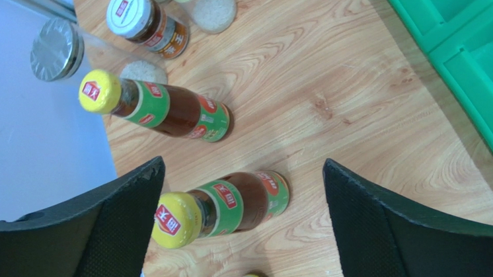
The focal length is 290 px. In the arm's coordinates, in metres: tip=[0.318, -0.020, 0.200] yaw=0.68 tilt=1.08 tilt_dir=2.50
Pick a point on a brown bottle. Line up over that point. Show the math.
Brown bottle: pixel (167, 108)
Where the gripper would land: (316, 167)
Offset right in the picture ≈ -0.104 m
Offset up in the picture ≈ 0.051 m
Picture right, in the arm's axes = (cos(yaw), sin(yaw)) = (cos(0.68), sin(0.68)) = (0.778, 0.629)
Picture up, in the arm's axes = (-sin(yaw), cos(yaw)) = (-0.629, 0.778)
Move = offset right × picture right + offset up × picture up = -0.104 × (0.778, 0.629) + 0.051 × (-0.629, 0.778) = (-0.113, -0.026) m
Goal = tip + move = (0.318, -0.020) + (-0.113, -0.026) = (0.205, -0.046) m
Distance to move = √((-0.113)² + (-0.026)²) = 0.116 m
Lined up before moving (within 0.02 m)? 0.116 ≥ 0.02, so no
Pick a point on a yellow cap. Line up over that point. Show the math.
Yellow cap: pixel (100, 85)
Where the gripper would land: (316, 167)
Offset right in the picture ≈ -0.114 m
Offset up in the picture ≈ 0.056 m
Picture right, in the arm's axes = (cos(yaw), sin(yaw)) = (cos(0.68), sin(0.68)) = (0.778, 0.629)
Picture up, in the arm's axes = (-sin(yaw), cos(yaw)) = (-0.629, 0.778)
Move = offset right × picture right + offset up × picture up = -0.114 × (0.778, 0.629) + 0.056 × (-0.629, 0.778) = (-0.124, -0.028) m
Goal = tip + move = (0.318, -0.020) + (-0.124, -0.028) = (0.194, -0.048) m
Distance to move = √((-0.124)² + (-0.028)²) = 0.127 m
Lined up before moving (within 0.02 m)? 0.127 ≥ 0.02, so no
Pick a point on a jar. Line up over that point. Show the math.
Jar: pixel (139, 22)
Where the gripper would land: (316, 167)
Offset right in the picture ≈ -0.181 m
Offset up in the picture ≈ 0.168 m
Picture right, in the arm's axes = (cos(yaw), sin(yaw)) = (cos(0.68), sin(0.68)) = (0.778, 0.629)
Picture up, in the arm's axes = (-sin(yaw), cos(yaw)) = (-0.629, 0.778)
Move = offset right × picture right + offset up × picture up = -0.181 × (0.778, 0.629) + 0.168 × (-0.629, 0.778) = (-0.246, 0.017) m
Goal = tip + move = (0.318, -0.020) + (-0.246, 0.017) = (0.072, -0.003) m
Distance to move = √((-0.246)² + 0.017²) = 0.247 m
Lined up before moving (within 0.02 m)? 0.247 ≥ 0.02, so no
